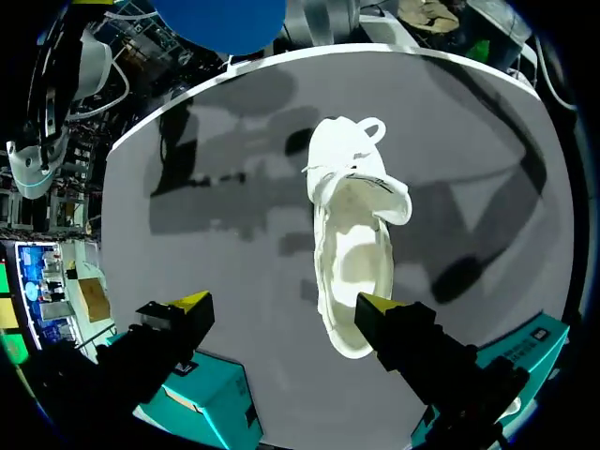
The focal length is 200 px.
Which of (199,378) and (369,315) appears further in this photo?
(199,378)

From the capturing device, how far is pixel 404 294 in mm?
249

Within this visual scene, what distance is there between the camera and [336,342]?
6.51 inches

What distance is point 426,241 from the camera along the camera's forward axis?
245 millimetres

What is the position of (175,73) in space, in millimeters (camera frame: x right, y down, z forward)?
(-1293, -1656, 1404)

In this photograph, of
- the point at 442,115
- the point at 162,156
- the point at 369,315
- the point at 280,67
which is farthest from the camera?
the point at 162,156

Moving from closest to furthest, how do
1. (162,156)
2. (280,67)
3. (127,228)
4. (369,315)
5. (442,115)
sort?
(369,315), (442,115), (280,67), (162,156), (127,228)

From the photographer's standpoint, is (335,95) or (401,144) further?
(335,95)

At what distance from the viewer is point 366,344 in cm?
15.2

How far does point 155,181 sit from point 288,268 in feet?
1.242

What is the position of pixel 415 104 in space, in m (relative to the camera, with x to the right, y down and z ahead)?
(0.212, -0.208, 0.249)

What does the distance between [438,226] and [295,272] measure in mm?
230

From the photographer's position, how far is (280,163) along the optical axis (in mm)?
304

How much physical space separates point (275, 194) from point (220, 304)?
21.9 centimetres

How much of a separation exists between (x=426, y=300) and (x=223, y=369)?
0.377m

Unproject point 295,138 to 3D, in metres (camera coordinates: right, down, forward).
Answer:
(0.003, -0.139, 0.299)

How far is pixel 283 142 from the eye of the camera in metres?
0.304

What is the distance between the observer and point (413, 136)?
9.90 inches

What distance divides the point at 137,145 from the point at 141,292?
1.417 feet

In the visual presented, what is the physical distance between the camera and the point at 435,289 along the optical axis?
9.29 inches

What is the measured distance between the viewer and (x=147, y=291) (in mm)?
385

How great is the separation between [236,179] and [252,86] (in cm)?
20.5

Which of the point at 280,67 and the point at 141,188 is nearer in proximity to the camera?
the point at 280,67
